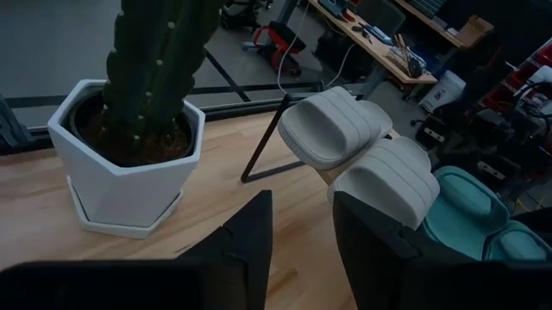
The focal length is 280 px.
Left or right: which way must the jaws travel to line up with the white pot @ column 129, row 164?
Left

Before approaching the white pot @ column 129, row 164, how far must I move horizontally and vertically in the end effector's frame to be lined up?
6.1 inches to the left and 1.7 inches down

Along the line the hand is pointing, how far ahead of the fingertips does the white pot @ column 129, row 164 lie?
6.1 inches

